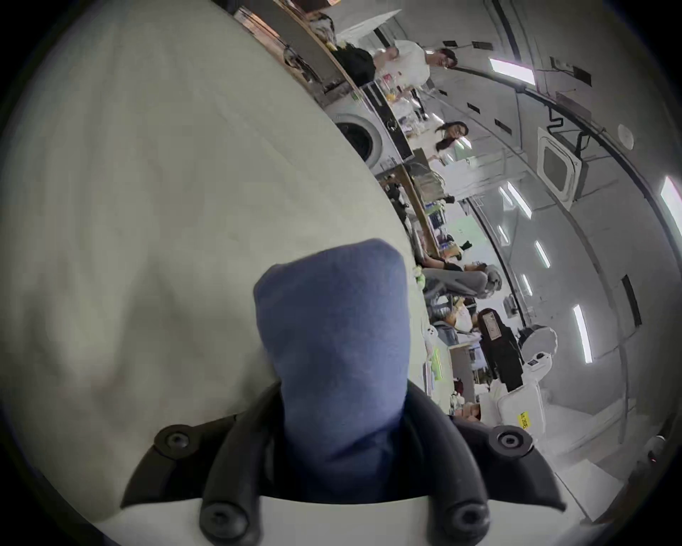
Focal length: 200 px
Q: how far away is the surface at [417, 129] from the camera in this shot
Measure in m. Format: JSON
A: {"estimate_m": 1.118}
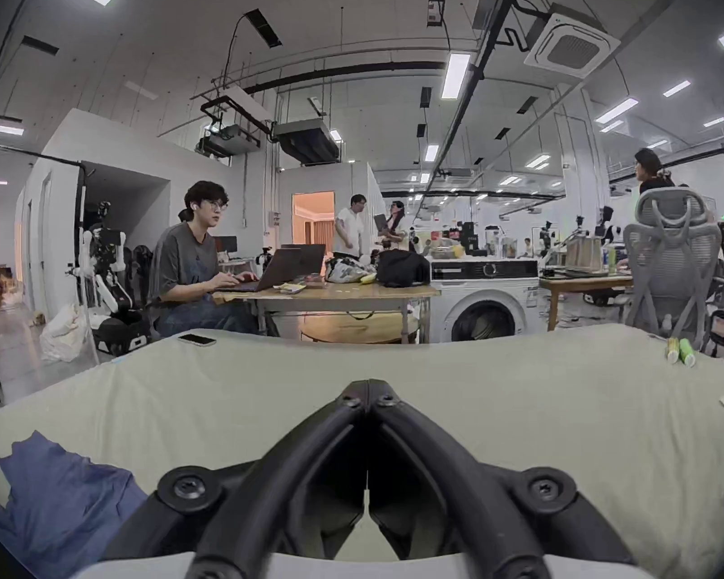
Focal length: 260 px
Q: how far away is the surface at [394, 153] from the camera in this shot
Measure in m. Format: JSON
A: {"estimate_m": 7.382}
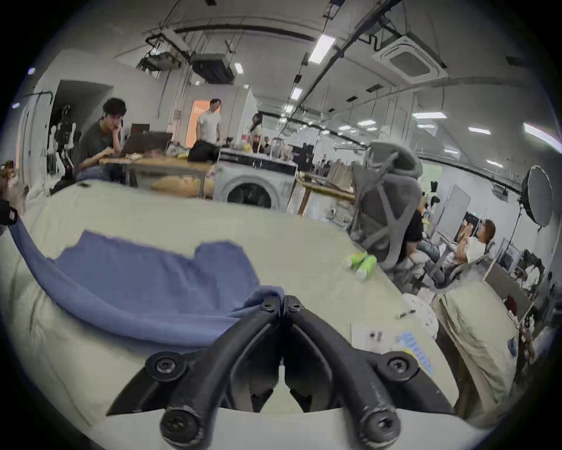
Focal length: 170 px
Q: how far away is the surface at [340, 165] from the camera in this shot
Measure in m. Format: JSON
A: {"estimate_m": 1.225}
